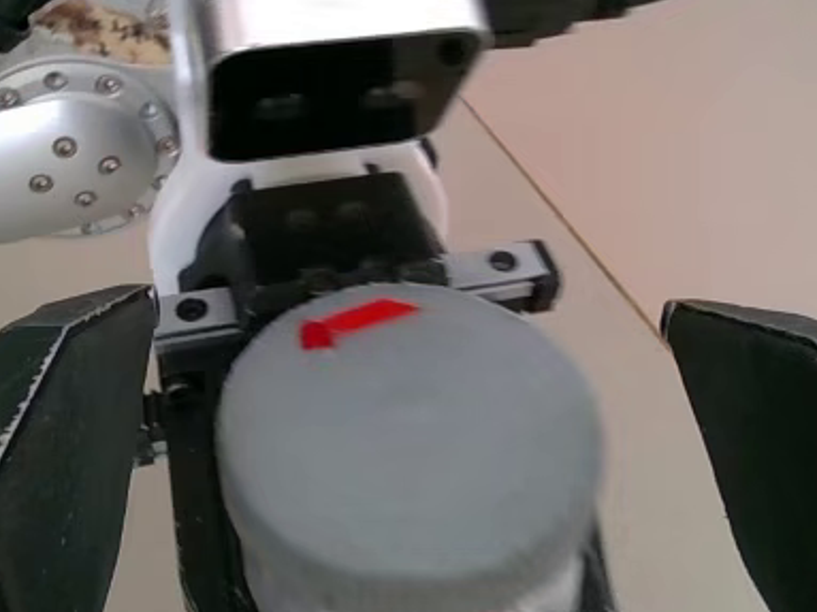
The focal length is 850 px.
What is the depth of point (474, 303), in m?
0.124
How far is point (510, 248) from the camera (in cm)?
17.2
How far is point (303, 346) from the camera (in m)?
0.117
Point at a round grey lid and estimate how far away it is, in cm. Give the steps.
Position in the image: (412, 463)
Opposite edges: (217, 420), (595, 487)
Apparent size = sqrt((595 - 217)^2 + (487 - 420)^2) = 384 px
Actual size: about 4.7 cm
Depth = focal length * actual size / apparent size = 850 * 4.7 / 384 = 10.4 cm
